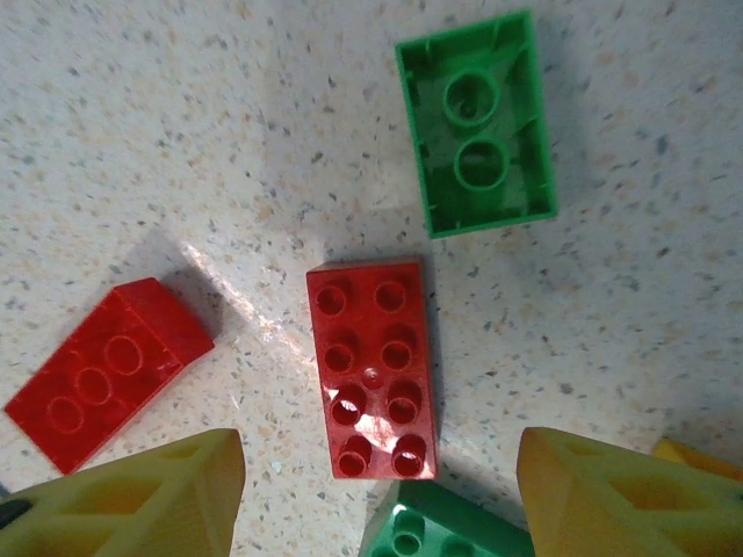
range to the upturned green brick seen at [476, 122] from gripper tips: 78 mm
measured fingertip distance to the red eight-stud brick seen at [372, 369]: 37 mm
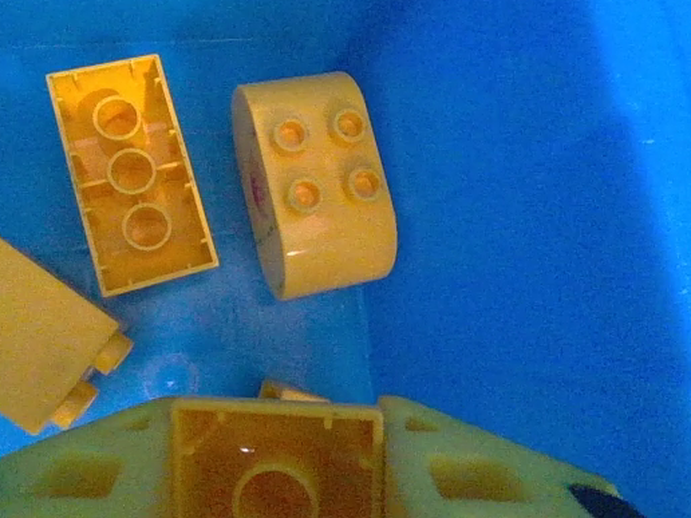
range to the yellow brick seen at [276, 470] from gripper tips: 20 mm
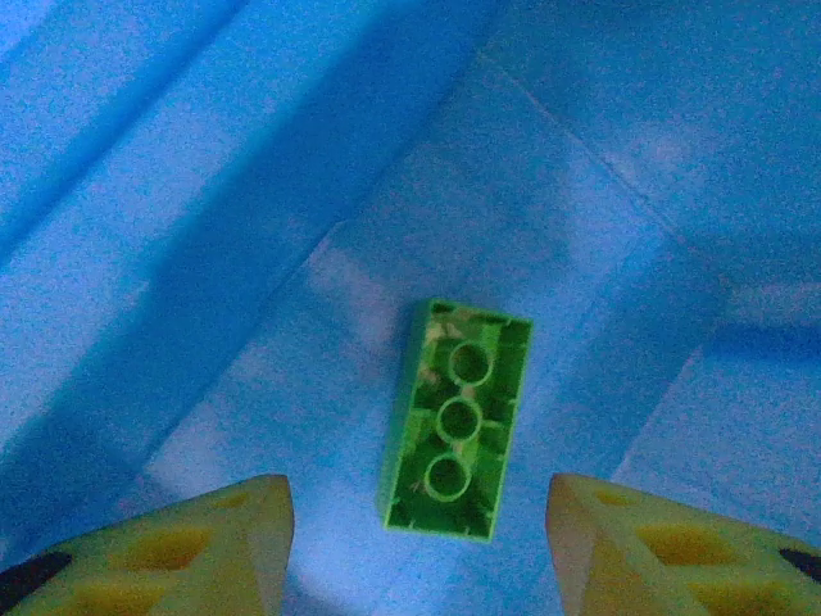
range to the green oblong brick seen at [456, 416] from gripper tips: 56 mm
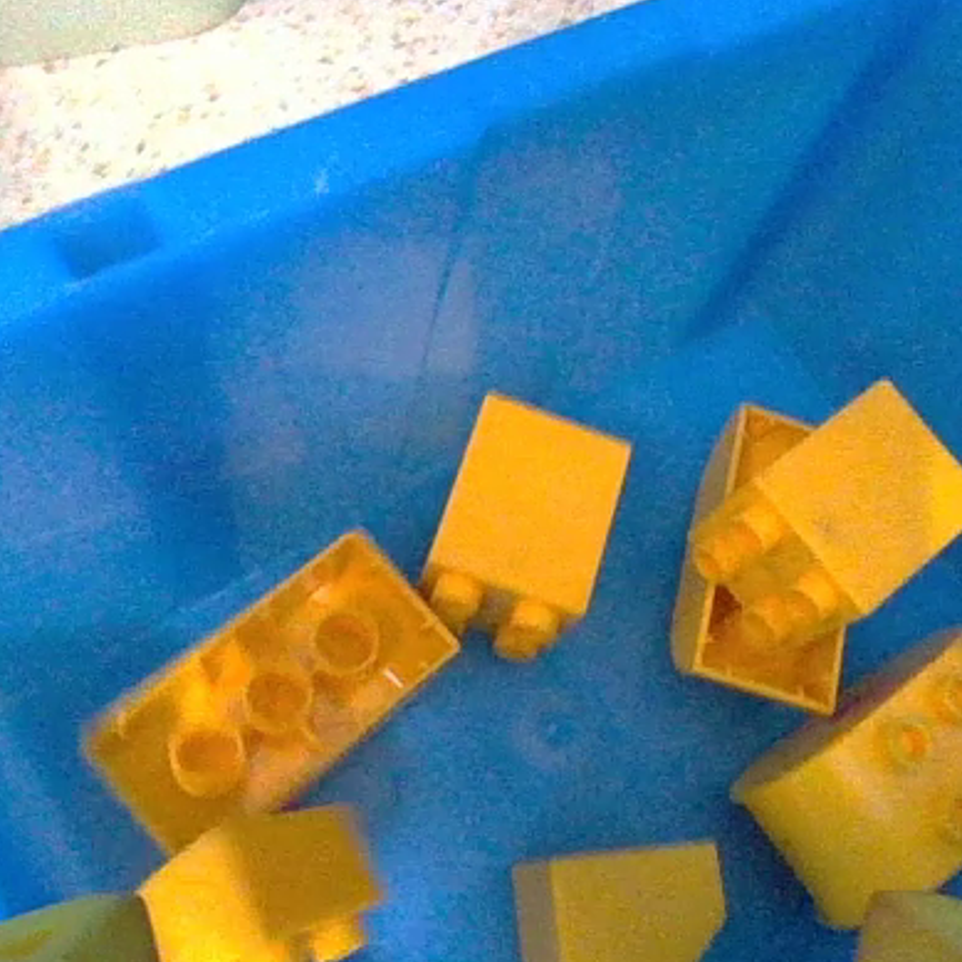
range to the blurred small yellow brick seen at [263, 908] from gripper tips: 63 mm
